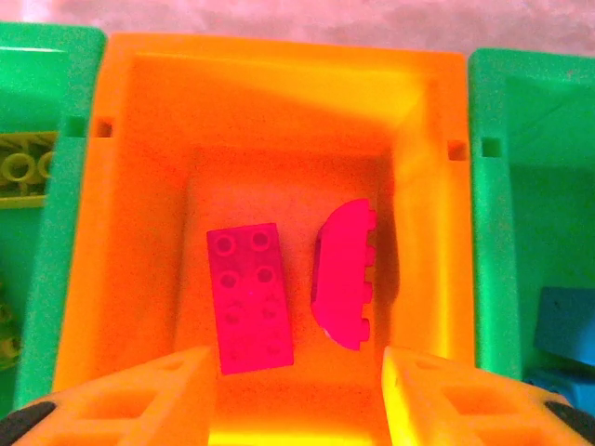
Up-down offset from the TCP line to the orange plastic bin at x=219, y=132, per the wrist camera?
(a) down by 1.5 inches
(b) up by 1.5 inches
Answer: b
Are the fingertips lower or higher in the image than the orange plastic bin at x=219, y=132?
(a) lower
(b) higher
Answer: a
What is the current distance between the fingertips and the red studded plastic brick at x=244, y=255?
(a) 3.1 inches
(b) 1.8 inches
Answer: a
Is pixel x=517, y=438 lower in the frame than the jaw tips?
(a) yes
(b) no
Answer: a
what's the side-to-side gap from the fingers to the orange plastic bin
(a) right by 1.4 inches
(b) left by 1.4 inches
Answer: b
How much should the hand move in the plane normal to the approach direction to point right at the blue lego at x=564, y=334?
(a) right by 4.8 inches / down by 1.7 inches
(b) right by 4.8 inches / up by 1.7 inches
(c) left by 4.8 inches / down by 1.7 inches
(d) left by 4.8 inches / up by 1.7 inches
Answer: a
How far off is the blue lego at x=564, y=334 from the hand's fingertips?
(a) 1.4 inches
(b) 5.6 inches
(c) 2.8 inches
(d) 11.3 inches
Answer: b
